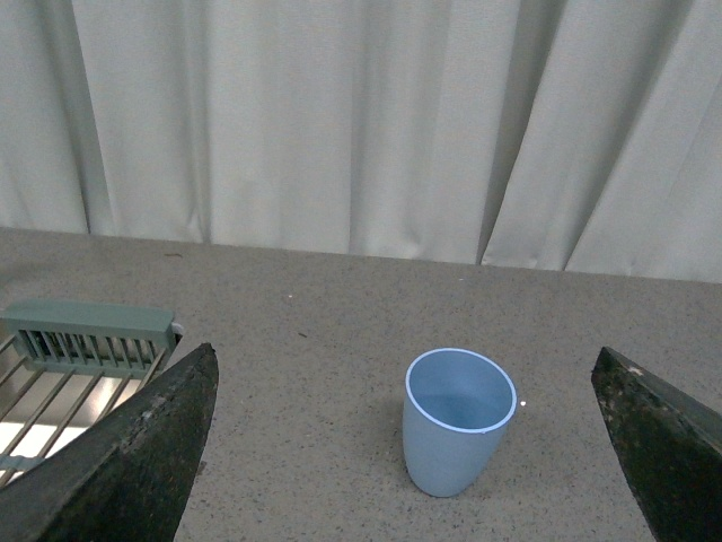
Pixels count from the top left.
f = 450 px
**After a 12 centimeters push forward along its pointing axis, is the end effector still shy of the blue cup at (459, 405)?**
Yep.

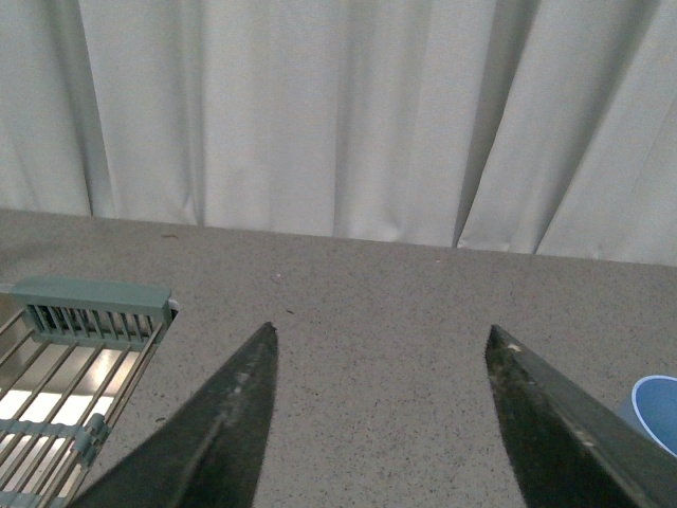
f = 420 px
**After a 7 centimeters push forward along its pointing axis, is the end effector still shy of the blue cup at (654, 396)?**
Yep.

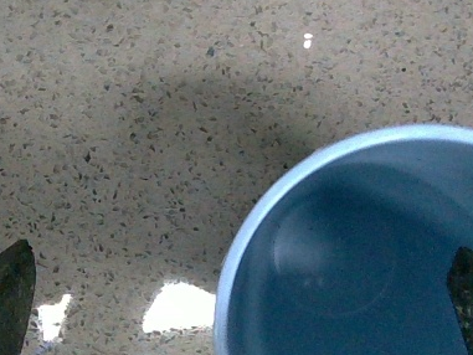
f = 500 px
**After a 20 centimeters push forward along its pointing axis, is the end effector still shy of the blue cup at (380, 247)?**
Nope.

